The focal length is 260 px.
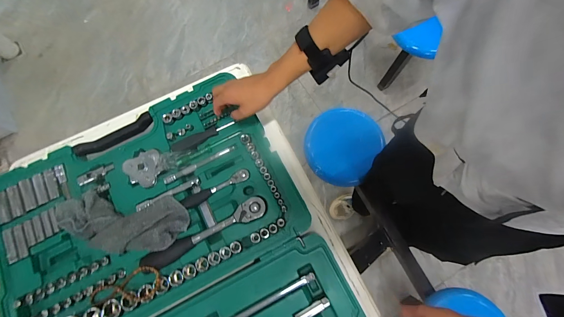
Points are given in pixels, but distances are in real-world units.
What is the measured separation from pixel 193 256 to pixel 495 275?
1404mm

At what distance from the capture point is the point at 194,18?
5.337ft

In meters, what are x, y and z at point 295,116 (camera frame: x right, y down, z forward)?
(0.071, -0.222, 1.368)

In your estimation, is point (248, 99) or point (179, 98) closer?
point (248, 99)

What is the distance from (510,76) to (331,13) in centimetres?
22.8

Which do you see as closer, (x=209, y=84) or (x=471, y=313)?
(x=209, y=84)

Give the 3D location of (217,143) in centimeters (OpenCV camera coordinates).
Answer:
(-13.0, -3.1, 52.6)

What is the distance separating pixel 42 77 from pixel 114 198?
5.410ft

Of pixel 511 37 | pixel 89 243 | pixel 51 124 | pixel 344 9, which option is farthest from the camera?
pixel 51 124

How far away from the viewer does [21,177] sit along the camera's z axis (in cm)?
51.5

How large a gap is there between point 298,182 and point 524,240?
0.445 m

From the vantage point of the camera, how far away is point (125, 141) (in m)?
0.536

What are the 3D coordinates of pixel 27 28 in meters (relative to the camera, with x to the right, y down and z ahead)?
(-1.550, -0.792, 1.579)

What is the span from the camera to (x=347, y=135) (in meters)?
0.917

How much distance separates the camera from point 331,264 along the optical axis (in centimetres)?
46.6

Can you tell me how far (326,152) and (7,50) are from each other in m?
1.997

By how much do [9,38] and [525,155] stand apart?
7.837ft

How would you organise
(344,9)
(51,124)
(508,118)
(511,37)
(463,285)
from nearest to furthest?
(511,37) < (508,118) < (344,9) < (463,285) < (51,124)

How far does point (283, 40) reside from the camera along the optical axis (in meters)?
1.546

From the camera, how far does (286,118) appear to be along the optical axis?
1361mm

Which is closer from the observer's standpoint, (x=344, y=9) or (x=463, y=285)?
(x=344, y=9)

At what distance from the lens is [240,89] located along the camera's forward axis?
438 millimetres

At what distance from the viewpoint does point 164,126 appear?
53.9cm
